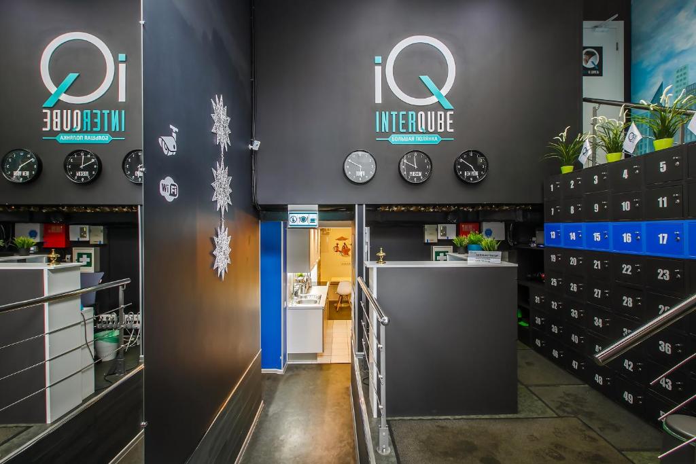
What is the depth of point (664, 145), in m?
2.690
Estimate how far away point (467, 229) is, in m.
5.016
